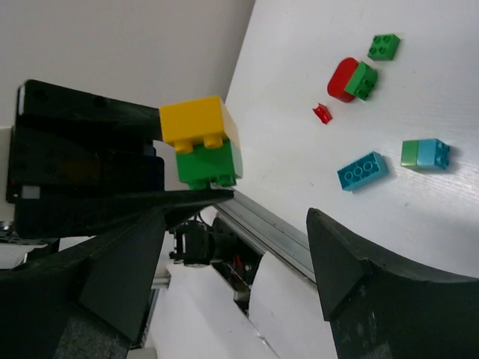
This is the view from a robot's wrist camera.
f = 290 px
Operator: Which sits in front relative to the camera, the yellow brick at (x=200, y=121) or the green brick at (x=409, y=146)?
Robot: The yellow brick, by the look of it.
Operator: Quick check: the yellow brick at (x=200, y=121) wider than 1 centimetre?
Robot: yes
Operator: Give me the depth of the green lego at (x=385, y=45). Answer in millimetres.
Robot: Its depth is about 414 millimetres.
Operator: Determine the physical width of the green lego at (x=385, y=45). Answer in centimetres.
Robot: Maybe 3.7 centimetres.
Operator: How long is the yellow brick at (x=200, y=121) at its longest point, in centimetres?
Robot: Probably 3.8 centimetres.
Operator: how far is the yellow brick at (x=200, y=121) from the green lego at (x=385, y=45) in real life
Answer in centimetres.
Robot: Just about 38.2 centimetres.
